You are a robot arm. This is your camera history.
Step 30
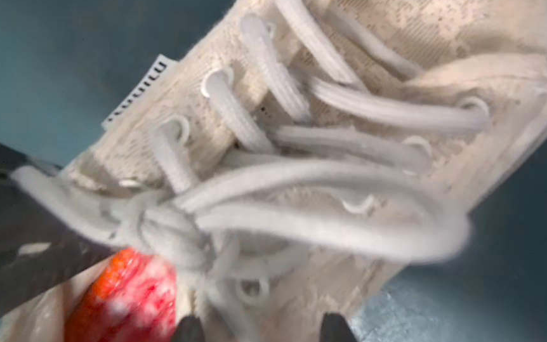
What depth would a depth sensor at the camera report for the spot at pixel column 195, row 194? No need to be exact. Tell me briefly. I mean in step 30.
105 millimeters, roughly.
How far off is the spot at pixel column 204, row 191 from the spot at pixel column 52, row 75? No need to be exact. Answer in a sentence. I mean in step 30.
That's roughly 139 millimeters.
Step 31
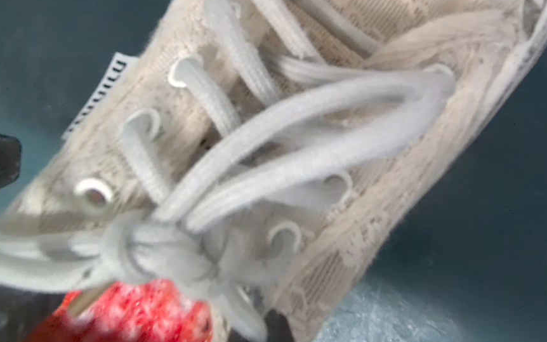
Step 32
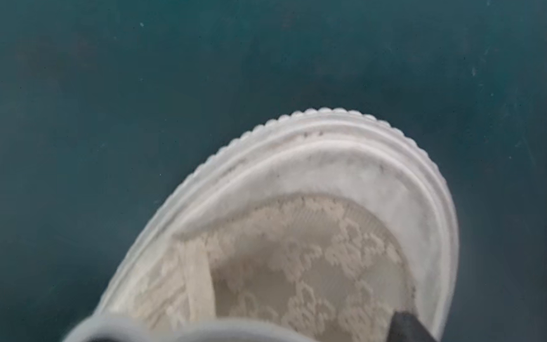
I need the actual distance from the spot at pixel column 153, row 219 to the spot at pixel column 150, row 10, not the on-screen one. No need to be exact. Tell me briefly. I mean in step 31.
About 100 millimeters apart.
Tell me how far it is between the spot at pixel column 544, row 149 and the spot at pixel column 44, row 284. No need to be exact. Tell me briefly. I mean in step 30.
Approximately 160 millimeters.
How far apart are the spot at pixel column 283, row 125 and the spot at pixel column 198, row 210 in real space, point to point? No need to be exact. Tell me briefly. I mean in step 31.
About 26 millimeters.
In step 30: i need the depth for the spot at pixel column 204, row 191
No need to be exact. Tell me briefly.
Approximately 104 millimeters.
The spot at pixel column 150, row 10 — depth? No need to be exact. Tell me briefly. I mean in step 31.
Close to 165 millimeters.
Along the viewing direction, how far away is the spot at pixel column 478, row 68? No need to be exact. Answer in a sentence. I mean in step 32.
That's 183 millimeters.
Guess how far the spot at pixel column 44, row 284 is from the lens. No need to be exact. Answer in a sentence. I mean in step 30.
That's 114 millimeters.
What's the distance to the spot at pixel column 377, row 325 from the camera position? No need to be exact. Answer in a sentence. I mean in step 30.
Its depth is about 170 millimeters.
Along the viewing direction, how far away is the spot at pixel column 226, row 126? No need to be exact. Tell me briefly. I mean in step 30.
Maybe 114 millimeters.
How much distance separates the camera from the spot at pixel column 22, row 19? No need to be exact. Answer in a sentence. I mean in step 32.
It's 180 millimeters away.
